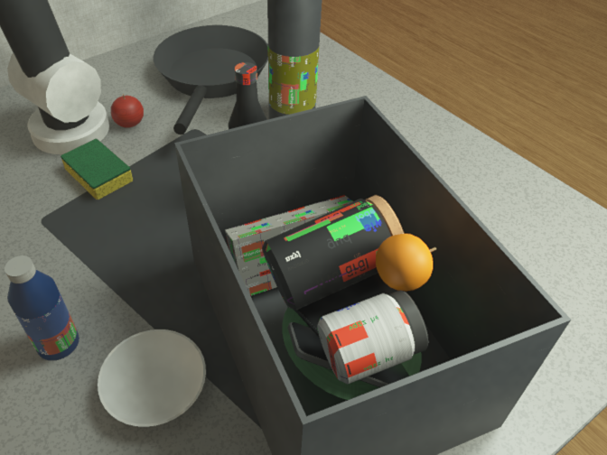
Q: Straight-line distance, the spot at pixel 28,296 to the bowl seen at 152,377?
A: Approx. 18.0 cm.
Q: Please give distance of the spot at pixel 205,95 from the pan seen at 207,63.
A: Approx. 13.0 cm.
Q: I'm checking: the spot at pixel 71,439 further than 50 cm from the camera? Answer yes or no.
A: Yes.
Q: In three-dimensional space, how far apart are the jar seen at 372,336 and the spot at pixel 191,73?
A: Approx. 81.6 cm.
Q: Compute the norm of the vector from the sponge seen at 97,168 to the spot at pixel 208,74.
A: Approx. 36.6 cm.
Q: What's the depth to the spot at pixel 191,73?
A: Approx. 118.3 cm.
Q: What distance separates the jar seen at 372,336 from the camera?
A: Approx. 55.8 cm.
